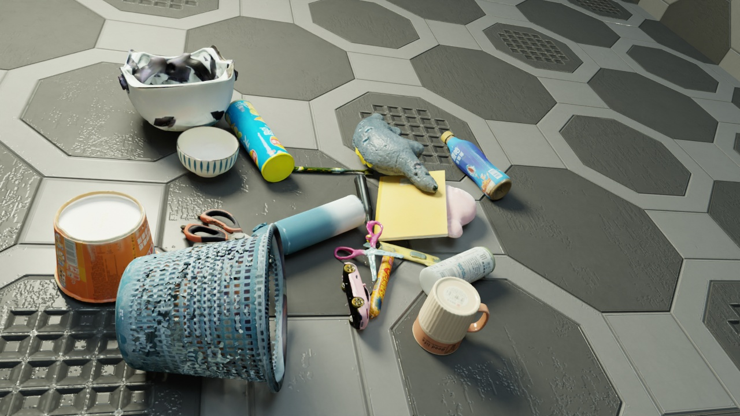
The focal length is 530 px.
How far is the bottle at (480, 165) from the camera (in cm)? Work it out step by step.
Edges: (444, 132), (506, 194)
Real size across the line of sight ≈ 20.8 cm
Size in the image = sqrt((506 - 444)^2 + (194 - 132)^2) = 88 px
Depth = focal length * real size / size in the image = 530 * 20.8 / 88 = 125.3 cm
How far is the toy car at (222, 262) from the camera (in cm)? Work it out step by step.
Edges: (191, 261), (253, 264)
Real size across the line of sight ≈ 10.3 cm
Size in the image = sqrt((253 - 191)^2 + (264 - 261)^2) = 62 px
Depth = focal length * real size / size in the image = 530 * 10.3 / 62 = 88.0 cm
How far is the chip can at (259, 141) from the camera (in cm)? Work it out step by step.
Edges: (233, 101), (285, 178)
Real size across the line of sight ≈ 19.7 cm
Size in the image = sqrt((285 - 233)^2 + (178 - 101)^2) = 93 px
Depth = focal length * real size / size in the image = 530 * 19.7 / 93 = 112.3 cm
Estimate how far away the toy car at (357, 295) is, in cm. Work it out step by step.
Edges: (348, 261), (363, 329)
Real size across the line of sight ≈ 11.6 cm
Size in the image = sqrt((363 - 348)^2 + (329 - 261)^2) = 70 px
Depth = focal length * real size / size in the image = 530 * 11.6 / 70 = 87.8 cm
